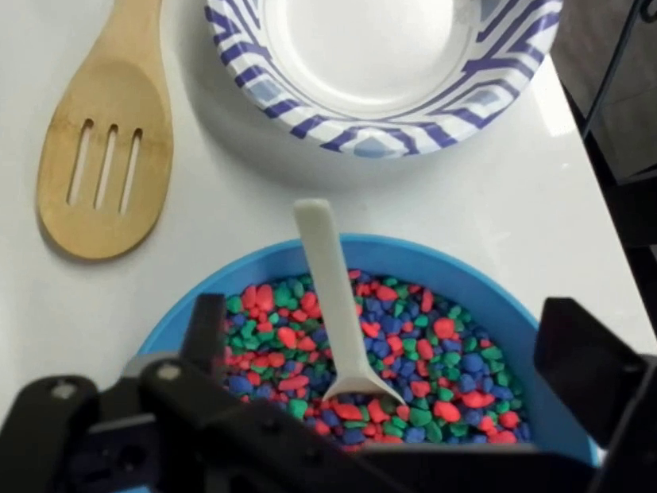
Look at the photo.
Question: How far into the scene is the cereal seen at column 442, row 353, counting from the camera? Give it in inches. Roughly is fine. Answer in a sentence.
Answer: The camera sees the cereal seen at column 442, row 353 at a depth of 9 inches.

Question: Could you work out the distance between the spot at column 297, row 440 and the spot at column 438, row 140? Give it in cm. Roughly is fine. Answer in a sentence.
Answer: The distance separating the spot at column 297, row 440 and the spot at column 438, row 140 is roughly 18 centimeters.

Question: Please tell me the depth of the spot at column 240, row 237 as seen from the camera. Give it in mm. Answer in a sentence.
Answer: Measured from the camera, the spot at column 240, row 237 is 272 millimeters away.

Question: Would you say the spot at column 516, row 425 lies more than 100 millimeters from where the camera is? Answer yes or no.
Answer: Yes

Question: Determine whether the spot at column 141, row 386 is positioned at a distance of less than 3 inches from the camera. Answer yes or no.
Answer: No

